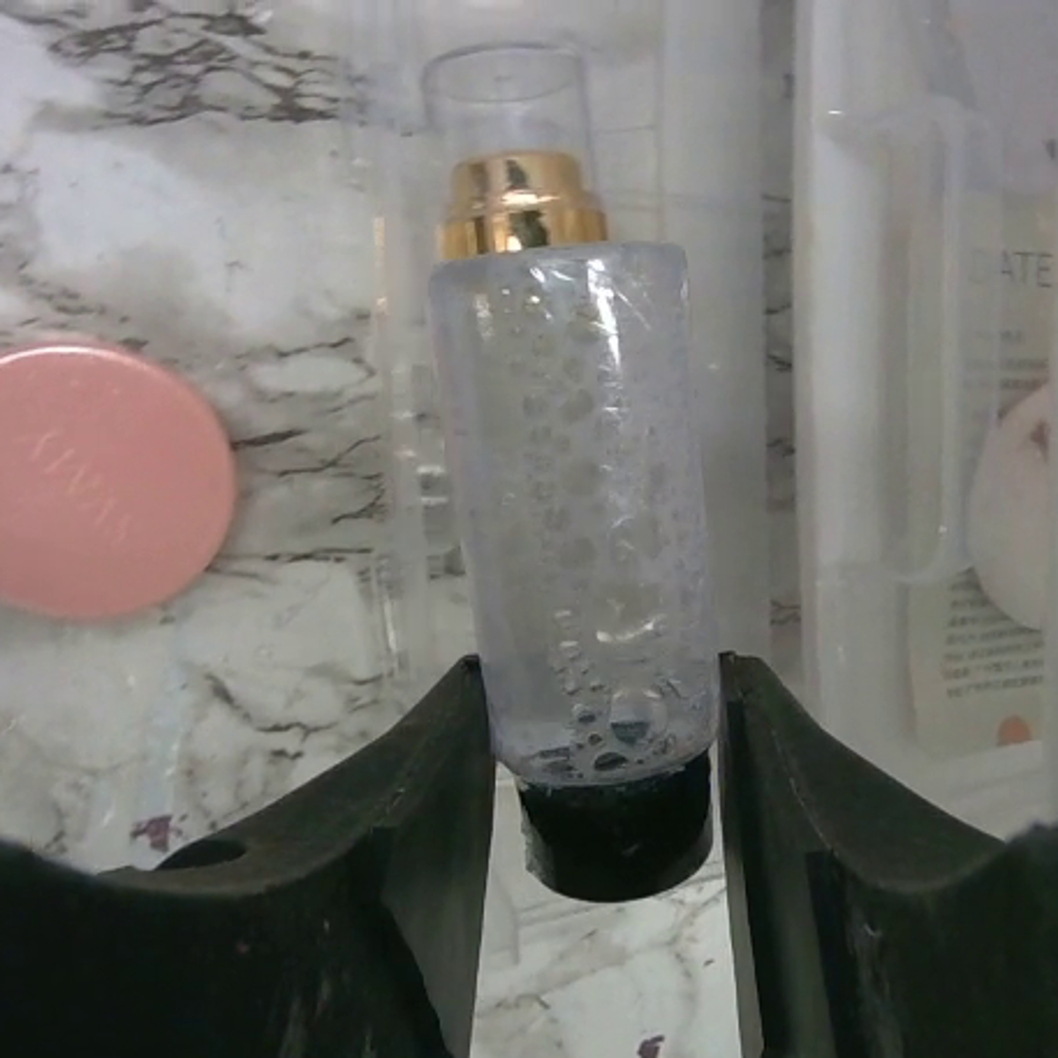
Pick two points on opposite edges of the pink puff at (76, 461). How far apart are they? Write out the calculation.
Physical size ≈ 5.4 cm
Opposite edges: (76, 343), (76, 619)
Apparent size = 619 − 343 = 276 px
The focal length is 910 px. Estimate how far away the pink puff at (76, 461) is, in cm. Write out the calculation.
Depth = focal length × physical size ÷ apparent size = 910 × 5.4 ÷ 276 = 17.8 cm
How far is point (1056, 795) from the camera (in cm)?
13.7
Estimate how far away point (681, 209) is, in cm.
23.5
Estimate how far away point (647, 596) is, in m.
0.119
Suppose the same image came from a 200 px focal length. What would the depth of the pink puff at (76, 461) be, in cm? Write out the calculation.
Depth = focal length × physical size ÷ apparent size = 200 × 5.4 ÷ 276 = 3.9 cm
